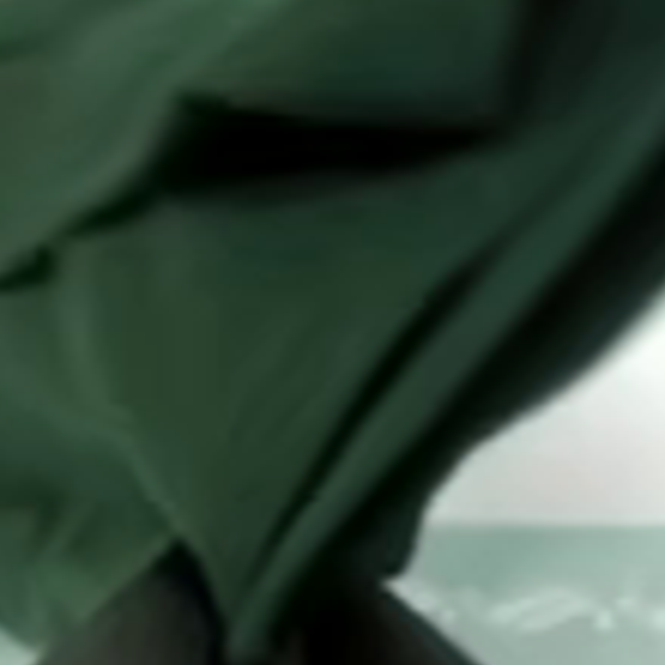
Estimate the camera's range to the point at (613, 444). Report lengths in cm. 29.4 cm.
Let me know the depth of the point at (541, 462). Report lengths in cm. 30.2 cm.
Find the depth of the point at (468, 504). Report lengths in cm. 31.1 cm.
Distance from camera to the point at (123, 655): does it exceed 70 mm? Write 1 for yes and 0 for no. 1
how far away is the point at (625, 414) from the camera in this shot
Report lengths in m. 0.292 m.
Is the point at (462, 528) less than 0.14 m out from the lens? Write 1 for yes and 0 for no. 0
